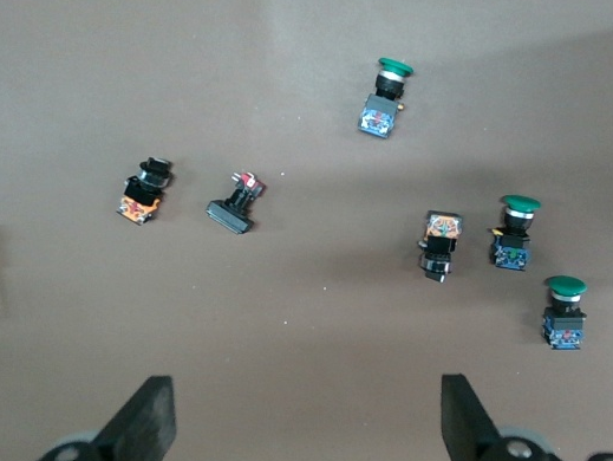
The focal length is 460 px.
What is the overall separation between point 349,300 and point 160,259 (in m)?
0.238

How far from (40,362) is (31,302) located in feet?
0.284

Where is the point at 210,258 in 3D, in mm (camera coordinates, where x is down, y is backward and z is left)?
(34, -566, 116)

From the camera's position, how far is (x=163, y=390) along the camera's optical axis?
0.145 metres

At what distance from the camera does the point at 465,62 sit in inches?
18.54

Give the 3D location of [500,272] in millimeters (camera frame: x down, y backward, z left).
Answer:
(49, -516, -224)

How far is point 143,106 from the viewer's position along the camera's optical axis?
53.6 centimetres

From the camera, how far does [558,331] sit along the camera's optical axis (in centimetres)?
49.1

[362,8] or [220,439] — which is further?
[220,439]

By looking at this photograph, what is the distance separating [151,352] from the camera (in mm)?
610

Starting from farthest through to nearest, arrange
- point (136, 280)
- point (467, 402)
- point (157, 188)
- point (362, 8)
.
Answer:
point (136, 280) > point (157, 188) > point (362, 8) > point (467, 402)

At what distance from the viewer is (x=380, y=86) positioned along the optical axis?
46.9 centimetres

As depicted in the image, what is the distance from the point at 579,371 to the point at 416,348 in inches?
7.75

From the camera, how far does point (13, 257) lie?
608 mm

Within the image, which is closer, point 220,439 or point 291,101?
point 291,101

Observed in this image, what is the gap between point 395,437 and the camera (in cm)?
58.6

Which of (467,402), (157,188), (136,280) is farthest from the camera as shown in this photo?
(136,280)

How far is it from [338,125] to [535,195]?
0.233 metres

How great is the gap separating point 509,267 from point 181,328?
1.327ft

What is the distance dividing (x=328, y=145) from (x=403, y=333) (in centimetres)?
24.2

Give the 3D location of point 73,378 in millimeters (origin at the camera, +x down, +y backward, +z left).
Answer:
(200, -637, 313)

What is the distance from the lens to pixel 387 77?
46.3 centimetres
